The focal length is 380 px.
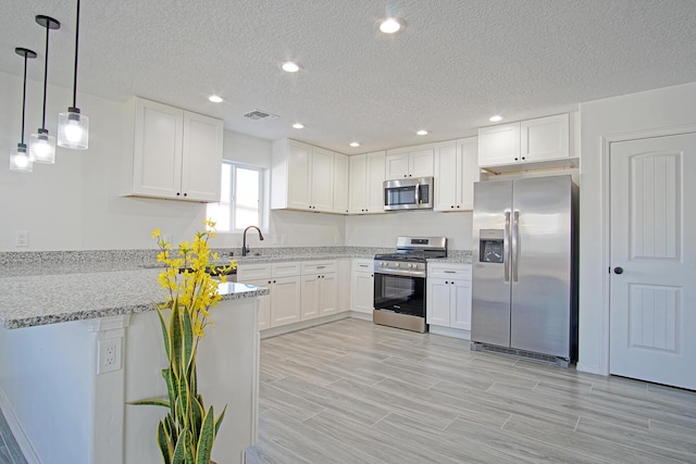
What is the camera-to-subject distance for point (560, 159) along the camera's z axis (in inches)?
146

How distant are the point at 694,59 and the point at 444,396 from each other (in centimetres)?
292

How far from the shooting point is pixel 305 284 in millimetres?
4688

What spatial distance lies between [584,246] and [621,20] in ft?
6.32

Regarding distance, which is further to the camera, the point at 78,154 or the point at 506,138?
the point at 506,138

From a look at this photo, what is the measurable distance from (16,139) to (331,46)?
2601mm

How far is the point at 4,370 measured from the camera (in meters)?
2.44

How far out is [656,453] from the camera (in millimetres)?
2082

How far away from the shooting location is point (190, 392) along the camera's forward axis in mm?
1375

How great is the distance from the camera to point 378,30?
90.2 inches

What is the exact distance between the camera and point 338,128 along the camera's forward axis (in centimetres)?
435

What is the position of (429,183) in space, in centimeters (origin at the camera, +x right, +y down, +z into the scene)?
(103, -62, 482)

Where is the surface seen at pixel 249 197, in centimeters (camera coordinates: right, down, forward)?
(-127, -45, 492)

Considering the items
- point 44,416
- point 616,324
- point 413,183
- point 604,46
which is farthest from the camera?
point 413,183

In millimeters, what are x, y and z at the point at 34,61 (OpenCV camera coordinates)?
(-2264, -1232, 2742)

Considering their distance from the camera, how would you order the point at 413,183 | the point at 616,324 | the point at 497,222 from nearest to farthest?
the point at 616,324
the point at 497,222
the point at 413,183

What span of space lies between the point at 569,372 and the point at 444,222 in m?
2.30

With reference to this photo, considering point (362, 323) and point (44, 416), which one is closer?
point (44, 416)

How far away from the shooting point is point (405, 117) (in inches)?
154

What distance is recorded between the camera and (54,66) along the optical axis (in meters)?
2.81

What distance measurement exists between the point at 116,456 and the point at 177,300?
637 mm

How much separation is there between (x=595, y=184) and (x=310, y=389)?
3.01 m

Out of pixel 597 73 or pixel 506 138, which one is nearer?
pixel 597 73
